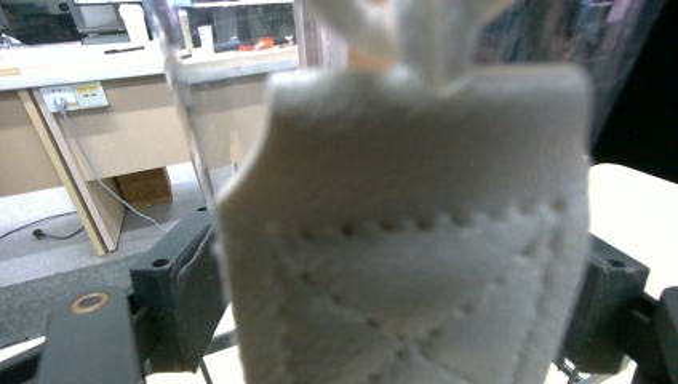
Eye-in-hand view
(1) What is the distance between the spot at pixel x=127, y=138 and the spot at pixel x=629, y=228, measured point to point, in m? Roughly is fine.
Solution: Roughly 1.44 metres.
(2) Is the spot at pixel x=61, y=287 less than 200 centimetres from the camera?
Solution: yep
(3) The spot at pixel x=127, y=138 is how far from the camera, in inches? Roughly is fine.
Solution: Approximately 50 inches.
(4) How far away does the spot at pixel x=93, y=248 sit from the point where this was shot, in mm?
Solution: Estimated at 1430 millimetres.
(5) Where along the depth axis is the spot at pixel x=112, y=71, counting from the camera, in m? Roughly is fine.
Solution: Estimated at 1.15 metres.
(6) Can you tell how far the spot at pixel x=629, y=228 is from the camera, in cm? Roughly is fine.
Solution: About 41 centimetres from the camera.
